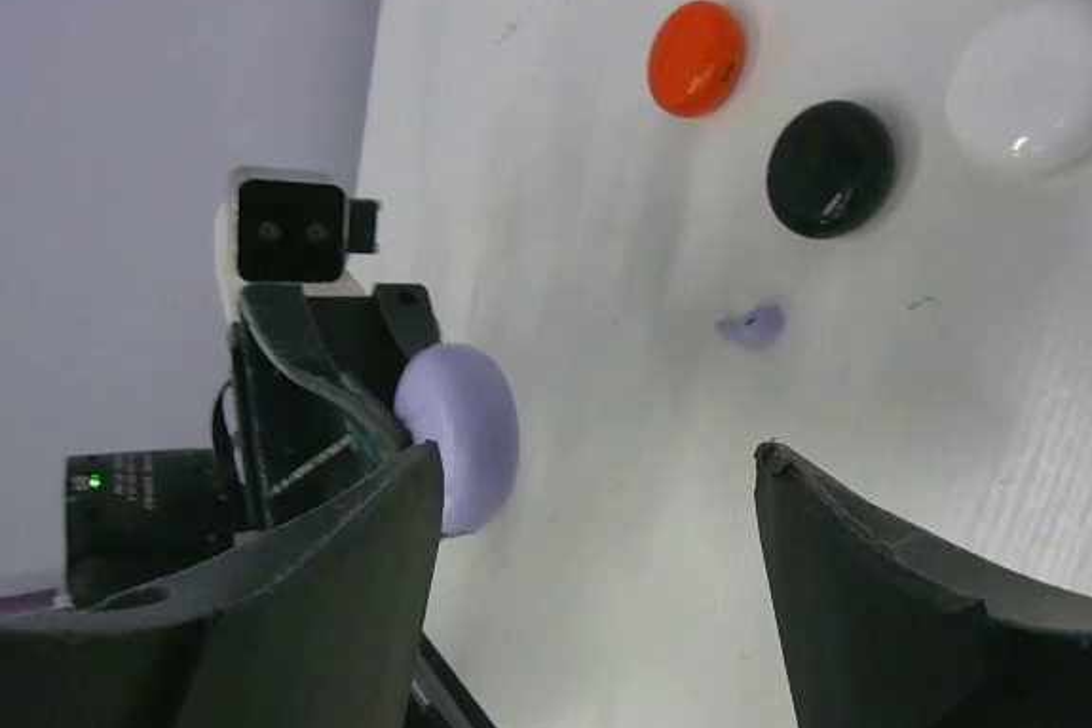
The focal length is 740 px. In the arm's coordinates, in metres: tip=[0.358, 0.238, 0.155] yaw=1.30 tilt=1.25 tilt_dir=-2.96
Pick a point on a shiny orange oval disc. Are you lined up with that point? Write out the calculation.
Shiny orange oval disc: at (697, 48)
Going straight down, the gripper lands at: (957, 460)
Gap right in the image ≈ -0.089 m
Gap up in the image ≈ 0.175 m
Image right, in the arm's axes = (cos(yaw), sin(yaw)) = (cos(1.30), sin(1.30)) = (0.267, 0.964)
Image up, in the arm's axes = (-sin(yaw), cos(yaw)) = (-0.964, 0.267)
Move = gap right · image right + gap up · image up = -0.089 · (0.267, 0.964) + 0.175 · (-0.964, 0.267) = (-0.192, -0.039) m
Goal = tip + move = (0.358, 0.238) + (-0.192, -0.039) = (0.166, 0.199) m
Distance to move = √((-0.192)² + (-0.039)²) = 0.196 m
Lined up (within 0.02 m)? 0.196 ≥ 0.02, so no
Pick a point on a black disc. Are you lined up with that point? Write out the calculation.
Black disc: at (832, 156)
Going straight down, the gripper lands at: (957, 460)
Gap right in the image ≈ -0.026 m
Gap up in the image ≈ 0.105 m
Image right, in the arm's axes = (cos(yaw), sin(yaw)) = (cos(1.30), sin(1.30)) = (0.267, 0.964)
Image up, in the arm's axes = (-sin(yaw), cos(yaw)) = (-0.964, 0.267)
Move = gap right · image right + gap up · image up = -0.026 · (0.267, 0.964) + 0.105 · (-0.964, 0.267) = (-0.108, 0.003) m
Goal = tip + move = (0.358, 0.238) + (-0.108, 0.003) = (0.250, 0.241) m
Distance to move = √((-0.108)² + 0.003²) = 0.108 m
Lined up (within 0.02 m)? 0.108 ≥ 0.02, so no
